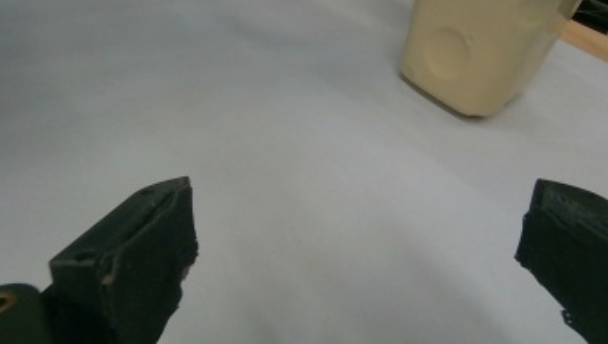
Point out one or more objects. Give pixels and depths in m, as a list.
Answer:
- cup (494, 34): 0.215 m

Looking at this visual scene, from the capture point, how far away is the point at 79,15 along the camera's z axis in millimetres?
322

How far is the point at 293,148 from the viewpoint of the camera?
0.793 ft

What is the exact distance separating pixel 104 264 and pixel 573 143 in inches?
11.69

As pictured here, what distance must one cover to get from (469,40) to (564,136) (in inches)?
4.19

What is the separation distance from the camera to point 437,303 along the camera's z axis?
183 mm

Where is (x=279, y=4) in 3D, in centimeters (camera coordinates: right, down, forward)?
(-2.2, -15.2, 35.3)

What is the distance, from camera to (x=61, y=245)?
0.634 feet

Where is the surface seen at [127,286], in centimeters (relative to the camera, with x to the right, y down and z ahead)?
(-2.9, 1.9, 6.6)

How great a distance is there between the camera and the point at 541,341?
6.83 inches

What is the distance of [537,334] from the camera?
175mm

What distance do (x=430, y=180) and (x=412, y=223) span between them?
3.5cm

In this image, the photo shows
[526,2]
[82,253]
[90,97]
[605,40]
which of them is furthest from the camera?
[605,40]

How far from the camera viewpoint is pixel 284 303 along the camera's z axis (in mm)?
180

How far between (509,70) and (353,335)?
177 millimetres

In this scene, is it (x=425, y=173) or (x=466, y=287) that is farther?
(x=425, y=173)

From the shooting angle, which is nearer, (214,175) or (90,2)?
(214,175)

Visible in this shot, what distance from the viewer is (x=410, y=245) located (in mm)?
203
